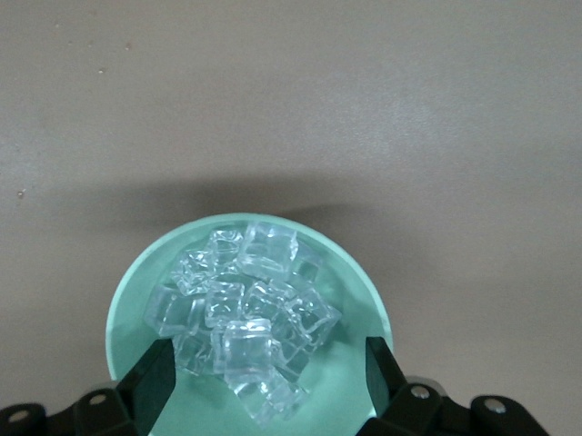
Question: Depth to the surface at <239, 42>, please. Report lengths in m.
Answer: 0.192m.

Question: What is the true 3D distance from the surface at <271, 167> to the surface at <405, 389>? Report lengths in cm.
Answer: 13.3cm.

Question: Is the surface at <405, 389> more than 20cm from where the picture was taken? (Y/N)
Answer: N.

